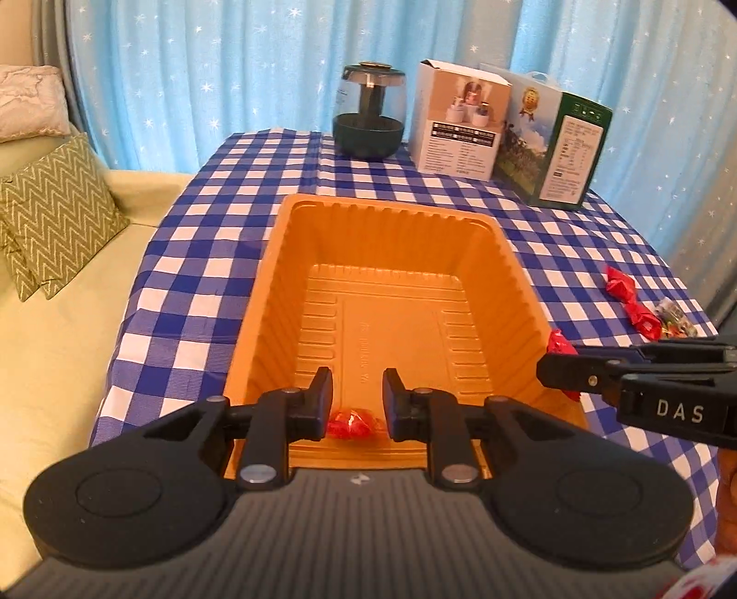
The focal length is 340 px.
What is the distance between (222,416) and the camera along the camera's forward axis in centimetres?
8.4

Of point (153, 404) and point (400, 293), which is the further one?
point (400, 293)

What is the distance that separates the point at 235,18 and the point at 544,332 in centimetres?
94.2

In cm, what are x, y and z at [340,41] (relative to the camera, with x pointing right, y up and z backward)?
(-4.4, 58.2, -64.9)

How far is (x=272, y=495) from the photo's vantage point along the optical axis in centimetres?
5.3

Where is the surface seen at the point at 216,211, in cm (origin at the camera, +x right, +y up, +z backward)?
(-17.9, 10.1, -39.8)

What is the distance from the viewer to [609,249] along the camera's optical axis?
0.44 m

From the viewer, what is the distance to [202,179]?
0.46 meters

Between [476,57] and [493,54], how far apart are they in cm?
3.9

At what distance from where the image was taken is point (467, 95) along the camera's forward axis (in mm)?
454

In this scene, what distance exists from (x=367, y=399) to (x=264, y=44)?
86.0 centimetres

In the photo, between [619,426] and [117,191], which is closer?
[619,426]

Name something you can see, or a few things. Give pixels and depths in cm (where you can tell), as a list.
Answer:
- red candy packet (560, 344)
- white box (455, 119): 48.3 cm
- orange plastic tray (276, 276): 24.2 cm
- dark green glass jar (368, 114)
- green box (556, 147): 43.2 cm
- small dark-wrapped snack (674, 318)

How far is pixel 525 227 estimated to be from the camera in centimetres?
44.5

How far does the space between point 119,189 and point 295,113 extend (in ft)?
2.00

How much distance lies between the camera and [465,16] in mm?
525

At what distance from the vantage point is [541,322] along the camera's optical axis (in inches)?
9.00

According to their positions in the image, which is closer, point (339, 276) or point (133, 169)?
point (339, 276)
